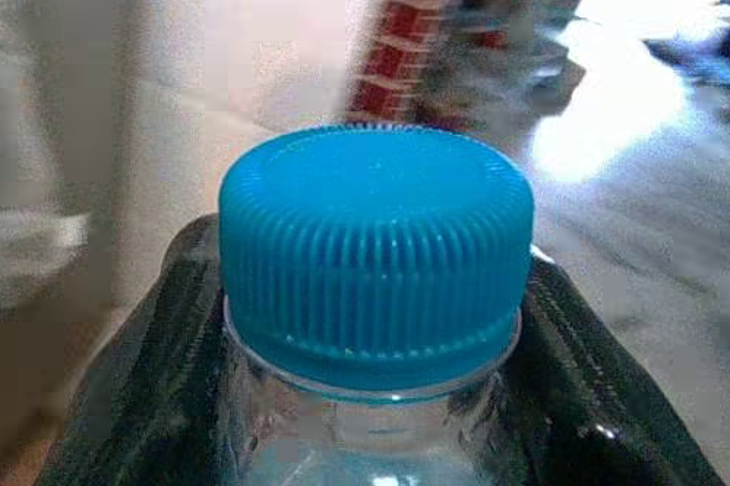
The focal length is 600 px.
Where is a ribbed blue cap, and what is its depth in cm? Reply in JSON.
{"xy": [375, 249], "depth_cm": 5.6}
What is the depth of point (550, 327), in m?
0.068
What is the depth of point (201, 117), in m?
0.754
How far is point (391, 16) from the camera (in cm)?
59.9
